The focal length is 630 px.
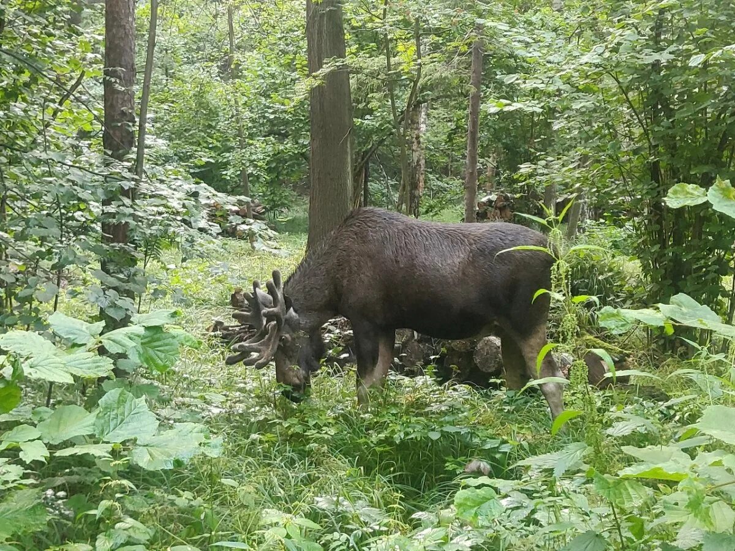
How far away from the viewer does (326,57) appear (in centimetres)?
862

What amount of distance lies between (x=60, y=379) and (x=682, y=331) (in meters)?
6.04

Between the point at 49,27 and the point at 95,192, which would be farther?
the point at 49,27

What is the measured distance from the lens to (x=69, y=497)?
314 centimetres

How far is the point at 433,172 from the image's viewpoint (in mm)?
18625

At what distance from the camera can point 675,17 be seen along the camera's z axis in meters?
6.14

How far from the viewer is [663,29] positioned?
6.13m

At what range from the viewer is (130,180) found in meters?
4.29

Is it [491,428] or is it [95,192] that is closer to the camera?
[95,192]

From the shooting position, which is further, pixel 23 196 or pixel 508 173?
pixel 508 173

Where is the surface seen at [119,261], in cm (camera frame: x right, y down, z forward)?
(-166, -9, 423)

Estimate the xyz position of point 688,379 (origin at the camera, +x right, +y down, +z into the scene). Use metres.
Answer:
(3.00, 0.98, 5.91)

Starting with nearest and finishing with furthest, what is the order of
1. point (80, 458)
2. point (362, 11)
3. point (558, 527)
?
point (558, 527), point (80, 458), point (362, 11)

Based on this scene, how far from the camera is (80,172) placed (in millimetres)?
3957

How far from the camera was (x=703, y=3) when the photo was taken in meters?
5.59

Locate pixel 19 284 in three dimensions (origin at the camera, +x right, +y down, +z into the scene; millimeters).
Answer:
(-2340, 64, 4250)

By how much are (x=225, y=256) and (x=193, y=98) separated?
7.02m

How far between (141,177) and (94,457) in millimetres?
2112

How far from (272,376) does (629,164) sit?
450 centimetres

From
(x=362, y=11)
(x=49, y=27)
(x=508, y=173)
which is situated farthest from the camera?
(x=508, y=173)

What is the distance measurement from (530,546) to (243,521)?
1471 mm

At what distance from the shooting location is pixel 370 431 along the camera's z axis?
4.89 metres

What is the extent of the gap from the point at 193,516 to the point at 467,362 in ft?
14.1
